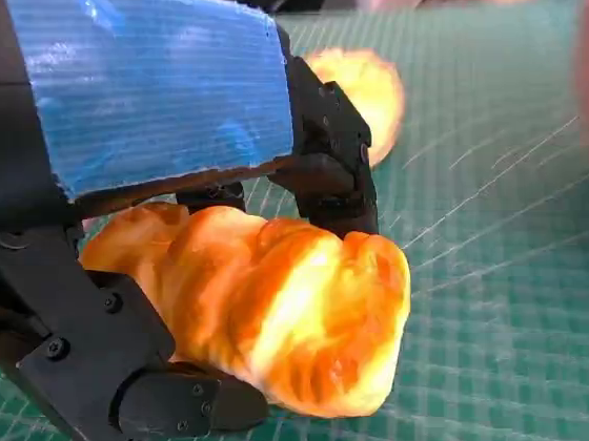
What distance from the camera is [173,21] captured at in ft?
0.210

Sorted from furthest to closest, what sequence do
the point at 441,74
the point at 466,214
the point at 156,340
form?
the point at 441,74 → the point at 466,214 → the point at 156,340

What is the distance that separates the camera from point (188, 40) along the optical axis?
6.6cm

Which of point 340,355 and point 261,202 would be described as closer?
point 340,355

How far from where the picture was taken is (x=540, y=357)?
0.144 m

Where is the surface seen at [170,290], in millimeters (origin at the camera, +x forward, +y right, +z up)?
(112, -34, -19)

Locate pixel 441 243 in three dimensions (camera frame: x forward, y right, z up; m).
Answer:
(0.188, 0.067, -0.010)

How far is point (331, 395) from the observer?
10.4 centimetres

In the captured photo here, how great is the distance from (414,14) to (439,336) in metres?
0.324

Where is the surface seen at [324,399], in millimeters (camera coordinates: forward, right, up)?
(105, 8, -46)

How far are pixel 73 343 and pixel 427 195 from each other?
0.586 feet

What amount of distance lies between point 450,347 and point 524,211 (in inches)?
3.22

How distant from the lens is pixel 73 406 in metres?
0.070

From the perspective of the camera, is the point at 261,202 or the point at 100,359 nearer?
the point at 100,359

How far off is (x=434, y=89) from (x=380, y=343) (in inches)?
8.78

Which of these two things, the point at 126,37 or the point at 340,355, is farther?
the point at 340,355

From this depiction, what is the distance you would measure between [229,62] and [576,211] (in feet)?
0.601

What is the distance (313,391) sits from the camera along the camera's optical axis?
105 mm

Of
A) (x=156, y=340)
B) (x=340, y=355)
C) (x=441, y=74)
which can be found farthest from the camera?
(x=441, y=74)

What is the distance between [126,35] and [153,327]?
2.09 inches

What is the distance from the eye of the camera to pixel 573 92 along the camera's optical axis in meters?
0.252

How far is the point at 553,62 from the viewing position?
0.281 meters

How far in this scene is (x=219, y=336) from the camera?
10.6 cm
